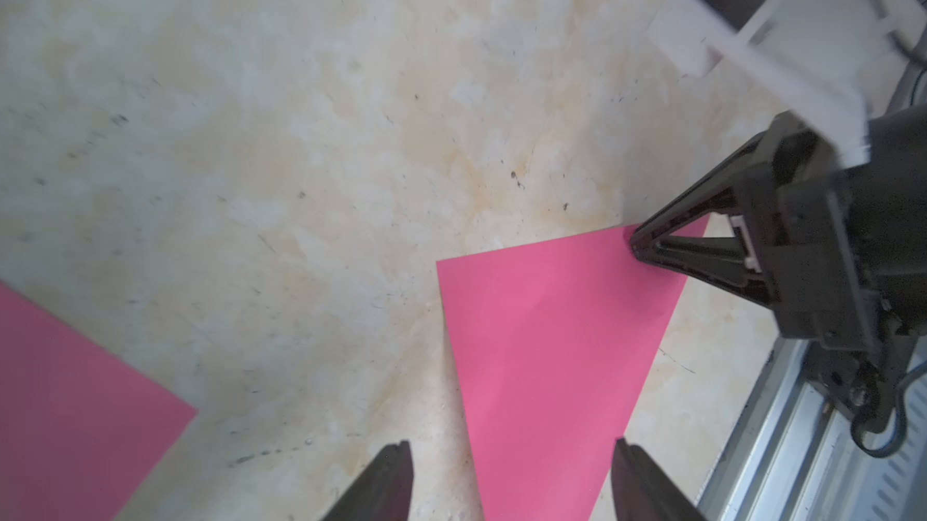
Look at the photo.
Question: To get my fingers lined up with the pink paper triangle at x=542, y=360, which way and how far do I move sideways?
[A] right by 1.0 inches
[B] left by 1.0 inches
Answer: A

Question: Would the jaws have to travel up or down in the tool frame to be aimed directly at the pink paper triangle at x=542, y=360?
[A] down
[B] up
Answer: A

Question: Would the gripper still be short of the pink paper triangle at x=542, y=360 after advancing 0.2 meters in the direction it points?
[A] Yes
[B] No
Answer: B

